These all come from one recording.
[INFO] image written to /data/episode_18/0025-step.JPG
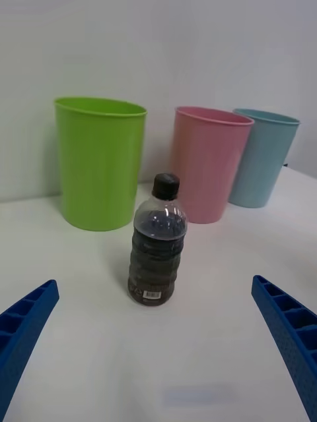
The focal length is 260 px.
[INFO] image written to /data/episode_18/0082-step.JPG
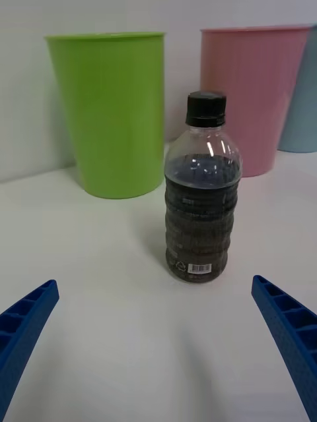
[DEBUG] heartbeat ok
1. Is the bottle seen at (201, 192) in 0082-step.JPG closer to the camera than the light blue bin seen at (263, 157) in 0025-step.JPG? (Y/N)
Y.
